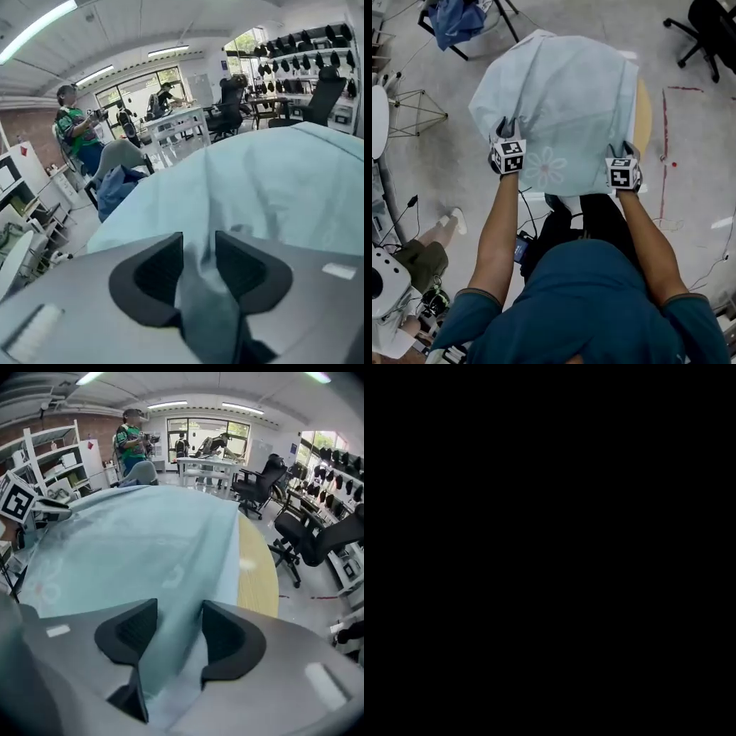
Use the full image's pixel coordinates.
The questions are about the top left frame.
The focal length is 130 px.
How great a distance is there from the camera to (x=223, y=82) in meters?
1.70

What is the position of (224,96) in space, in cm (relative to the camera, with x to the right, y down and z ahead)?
(70.0, -147.9, 181.2)

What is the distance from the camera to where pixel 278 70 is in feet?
4.90

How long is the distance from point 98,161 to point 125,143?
2.514ft

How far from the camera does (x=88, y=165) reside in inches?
57.01

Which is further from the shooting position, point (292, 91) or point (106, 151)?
point (292, 91)

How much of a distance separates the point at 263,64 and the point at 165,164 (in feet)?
9.74

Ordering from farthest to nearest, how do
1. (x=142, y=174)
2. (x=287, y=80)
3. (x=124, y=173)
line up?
1. (x=287, y=80)
2. (x=142, y=174)
3. (x=124, y=173)

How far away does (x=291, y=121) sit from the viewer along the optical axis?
1.02m

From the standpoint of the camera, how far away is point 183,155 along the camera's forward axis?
93.96 inches

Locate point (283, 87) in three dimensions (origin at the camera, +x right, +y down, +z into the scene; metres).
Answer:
(1.957, -1.890, 1.615)

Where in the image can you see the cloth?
(296, 187)

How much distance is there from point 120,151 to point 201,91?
201.93 inches

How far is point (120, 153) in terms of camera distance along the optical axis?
1004 mm

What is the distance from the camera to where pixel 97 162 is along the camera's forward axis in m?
1.47

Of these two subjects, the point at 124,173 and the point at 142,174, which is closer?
the point at 124,173

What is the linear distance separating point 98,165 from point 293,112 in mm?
3680

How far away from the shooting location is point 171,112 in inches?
62.87
